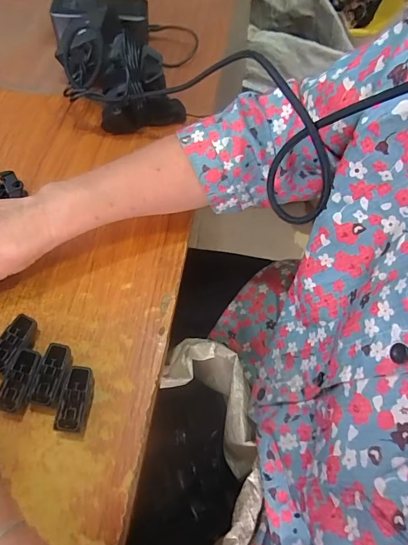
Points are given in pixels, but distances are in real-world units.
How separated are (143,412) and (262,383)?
13.0 centimetres

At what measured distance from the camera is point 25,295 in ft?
1.179

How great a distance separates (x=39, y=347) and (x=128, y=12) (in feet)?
1.480

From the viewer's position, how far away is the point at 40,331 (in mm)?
343

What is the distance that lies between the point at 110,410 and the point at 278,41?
0.753 meters

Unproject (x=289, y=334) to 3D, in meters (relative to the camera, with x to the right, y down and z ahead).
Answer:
(0.081, 0.059, 0.367)

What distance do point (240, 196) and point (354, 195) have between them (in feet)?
0.403

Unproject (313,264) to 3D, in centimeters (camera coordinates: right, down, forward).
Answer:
(9.1, -0.7, 31.9)

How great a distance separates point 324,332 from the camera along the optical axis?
332 millimetres

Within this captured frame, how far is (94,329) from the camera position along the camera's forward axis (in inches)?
13.77

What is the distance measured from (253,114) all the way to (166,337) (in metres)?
0.215

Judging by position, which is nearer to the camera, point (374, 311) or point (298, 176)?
point (374, 311)

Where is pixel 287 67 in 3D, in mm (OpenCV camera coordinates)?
(170, -421, 770)

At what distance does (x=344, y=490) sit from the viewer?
239 mm

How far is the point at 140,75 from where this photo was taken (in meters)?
0.429

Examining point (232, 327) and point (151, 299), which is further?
point (232, 327)

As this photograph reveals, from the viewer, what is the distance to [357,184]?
10.27 inches

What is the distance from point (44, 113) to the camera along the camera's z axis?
1.553ft

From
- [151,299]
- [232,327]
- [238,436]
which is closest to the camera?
[151,299]

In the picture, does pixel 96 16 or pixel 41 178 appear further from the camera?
pixel 96 16

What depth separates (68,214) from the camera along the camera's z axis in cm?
31.3

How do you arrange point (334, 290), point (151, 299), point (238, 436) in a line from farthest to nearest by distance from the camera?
point (238, 436) → point (151, 299) → point (334, 290)
